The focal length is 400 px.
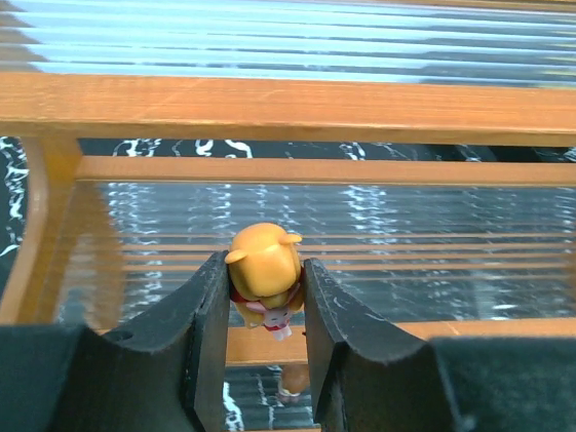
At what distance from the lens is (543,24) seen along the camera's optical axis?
0.180 meters

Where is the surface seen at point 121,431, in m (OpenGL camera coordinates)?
(-0.015, -0.019, -0.035)

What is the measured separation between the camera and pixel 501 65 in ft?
0.527

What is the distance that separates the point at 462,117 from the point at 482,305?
13.40 inches

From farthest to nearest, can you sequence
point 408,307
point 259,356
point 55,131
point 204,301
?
1. point 408,307
2. point 259,356
3. point 55,131
4. point 204,301

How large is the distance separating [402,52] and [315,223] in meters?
0.248

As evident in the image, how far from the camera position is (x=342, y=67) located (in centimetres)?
14.8

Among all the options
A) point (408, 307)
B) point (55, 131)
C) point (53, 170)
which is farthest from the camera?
point (408, 307)

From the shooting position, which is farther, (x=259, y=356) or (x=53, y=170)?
(x=53, y=170)

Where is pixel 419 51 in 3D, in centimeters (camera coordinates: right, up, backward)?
(5.2, 6.6, -16.0)

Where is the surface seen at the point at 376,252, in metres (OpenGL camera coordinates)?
(0.091, -0.038, -0.415)

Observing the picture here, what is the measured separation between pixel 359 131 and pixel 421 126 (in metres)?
0.020

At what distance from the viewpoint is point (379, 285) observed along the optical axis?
41.1 centimetres

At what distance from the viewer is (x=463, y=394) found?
0.032 metres

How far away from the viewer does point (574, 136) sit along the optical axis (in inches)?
5.45

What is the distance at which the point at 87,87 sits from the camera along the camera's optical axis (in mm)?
123

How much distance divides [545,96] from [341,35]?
78 millimetres

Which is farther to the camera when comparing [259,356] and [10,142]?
[10,142]

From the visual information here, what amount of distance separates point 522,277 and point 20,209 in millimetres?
552

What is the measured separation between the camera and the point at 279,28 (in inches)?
6.33

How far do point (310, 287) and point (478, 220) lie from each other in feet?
1.353

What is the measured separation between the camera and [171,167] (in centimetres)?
27.7

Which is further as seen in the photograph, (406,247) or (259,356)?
(406,247)
